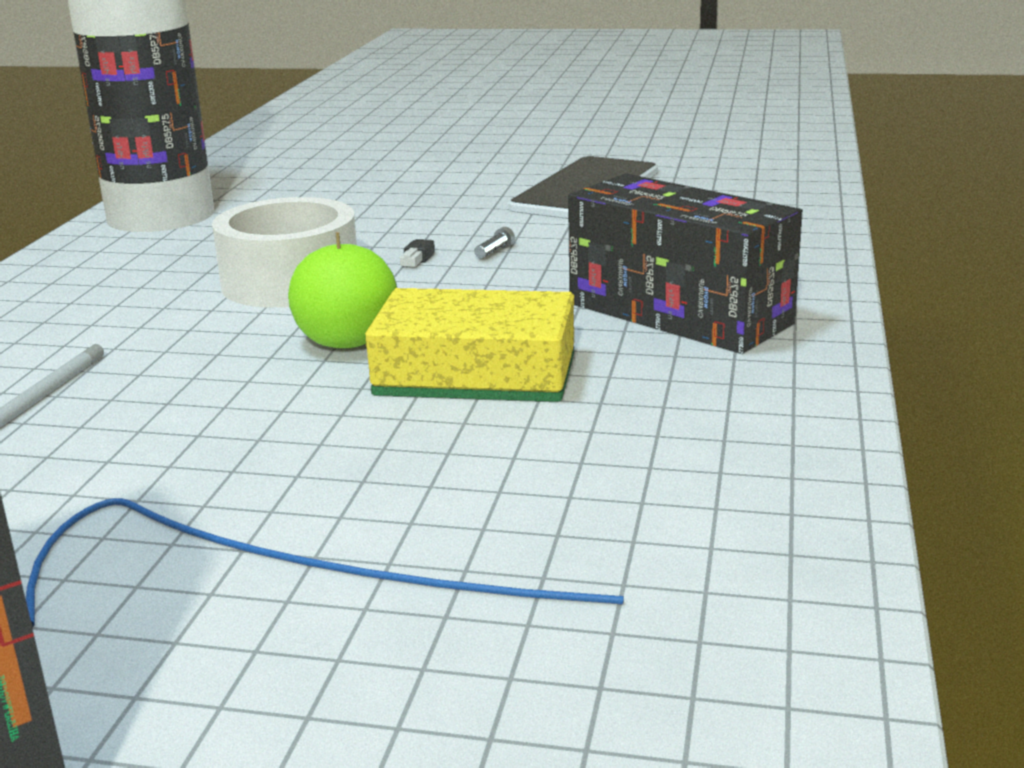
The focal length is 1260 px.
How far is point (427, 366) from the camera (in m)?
0.712
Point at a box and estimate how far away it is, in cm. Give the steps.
Location: (685, 260)
Opposite edges: (569, 240), (797, 286)
Apparent size = sqrt((797 - 569)^2 + (286 - 240)^2) = 233 px
Actual size: about 14.8 cm
Depth = focal length * actual size / apparent size = 1260 * 14.8 / 233 = 80.0 cm
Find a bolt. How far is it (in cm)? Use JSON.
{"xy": [495, 242], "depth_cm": 93.6}
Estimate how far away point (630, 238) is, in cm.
79.0
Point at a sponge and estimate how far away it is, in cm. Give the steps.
Location: (472, 344)
Opposite edges: (366, 342), (574, 347)
Apparent size = sqrt((574 - 366)^2 + (347 - 342)^2) = 208 px
Actual size: about 11.9 cm
Depth = focal length * actual size / apparent size = 1260 * 11.9 / 208 = 72.1 cm
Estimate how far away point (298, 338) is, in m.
0.808
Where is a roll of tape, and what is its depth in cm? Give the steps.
Location: (274, 257)
Opposite edges: (217, 261), (356, 242)
Apparent size = sqrt((356 - 217)^2 + (261 - 242)^2) = 140 px
Actual size: about 9.6 cm
Depth = focal length * actual size / apparent size = 1260 * 9.6 / 140 = 86.4 cm
